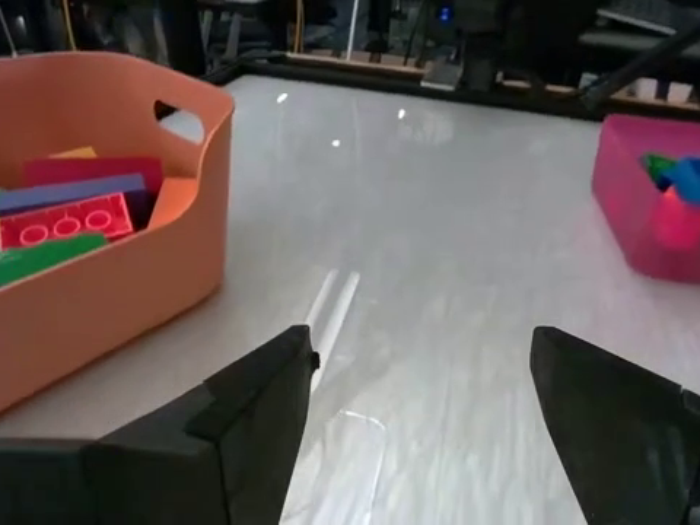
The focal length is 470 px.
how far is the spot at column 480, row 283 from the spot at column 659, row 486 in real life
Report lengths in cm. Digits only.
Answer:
28.1
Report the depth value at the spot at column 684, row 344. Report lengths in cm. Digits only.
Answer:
29.4
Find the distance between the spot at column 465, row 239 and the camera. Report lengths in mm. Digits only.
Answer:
383
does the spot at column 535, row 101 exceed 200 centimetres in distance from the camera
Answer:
No
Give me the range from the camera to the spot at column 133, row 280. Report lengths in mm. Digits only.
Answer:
246
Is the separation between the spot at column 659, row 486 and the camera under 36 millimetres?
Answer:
No
